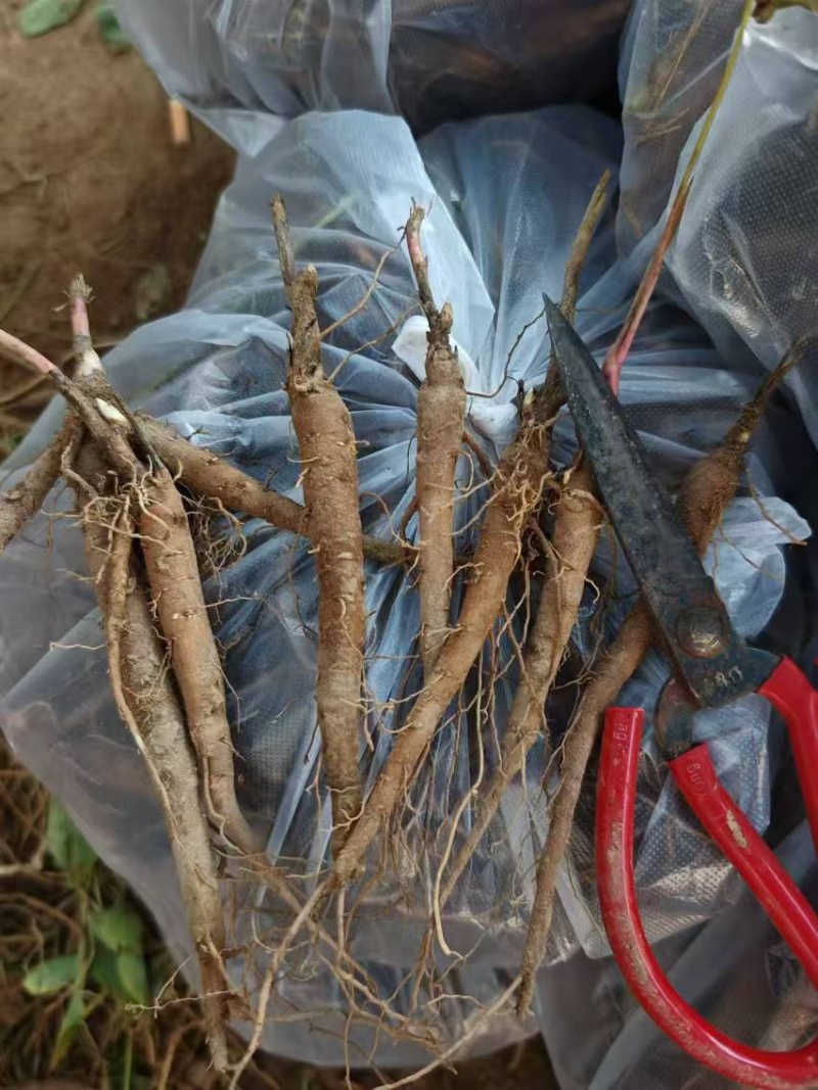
the metal blade of shears seen at (651, 534) actual length: 9.4cm.
the metal blade of shears seen at (651, 534) distance from lens: 29.4cm.
measured distance the green leaf seen at (67, 845) to the metal blade of shears seen at (651, 534): 21.5cm.
